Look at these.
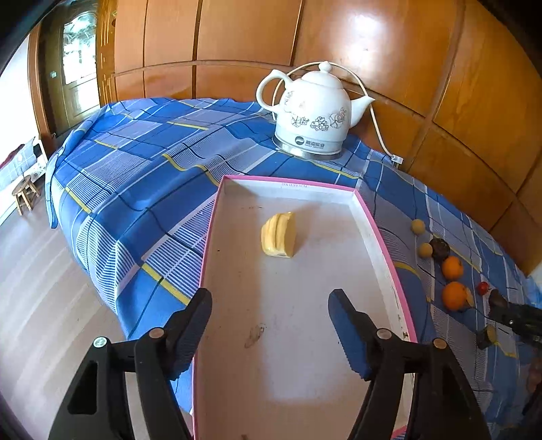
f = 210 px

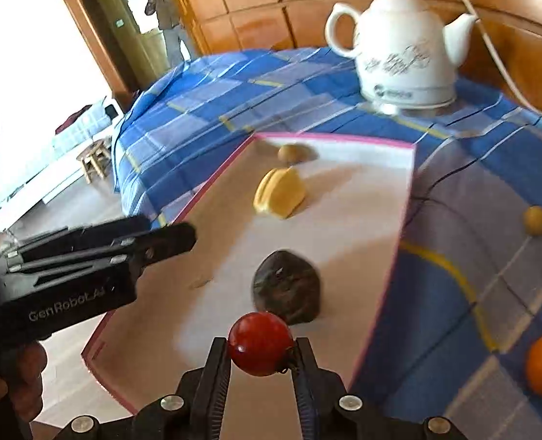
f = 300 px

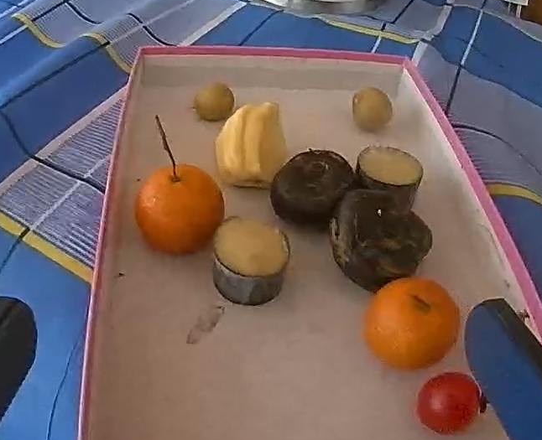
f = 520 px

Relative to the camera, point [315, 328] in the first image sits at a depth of 17 cm.
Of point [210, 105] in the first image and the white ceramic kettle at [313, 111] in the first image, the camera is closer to the white ceramic kettle at [313, 111] in the first image.
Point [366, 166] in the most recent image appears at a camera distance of 26 cm.
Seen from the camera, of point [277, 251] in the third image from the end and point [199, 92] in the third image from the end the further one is point [199, 92] in the third image from the end.
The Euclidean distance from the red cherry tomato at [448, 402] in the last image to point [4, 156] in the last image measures 26 cm.
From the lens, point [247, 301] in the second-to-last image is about 21 cm away.
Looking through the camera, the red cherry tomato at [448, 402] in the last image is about 18 cm away.
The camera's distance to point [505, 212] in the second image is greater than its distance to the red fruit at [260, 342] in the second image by 11 cm.
